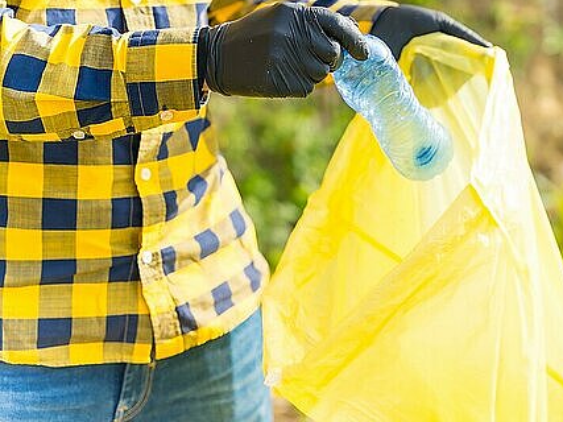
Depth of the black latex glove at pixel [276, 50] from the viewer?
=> 168.9 cm
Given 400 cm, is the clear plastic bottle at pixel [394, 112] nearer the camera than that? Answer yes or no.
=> Yes
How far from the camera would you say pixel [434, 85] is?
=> 208.8 cm
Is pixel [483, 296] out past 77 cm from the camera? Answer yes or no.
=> Yes
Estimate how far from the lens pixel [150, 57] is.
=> 172.5 cm
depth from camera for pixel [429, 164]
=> 195.7 cm
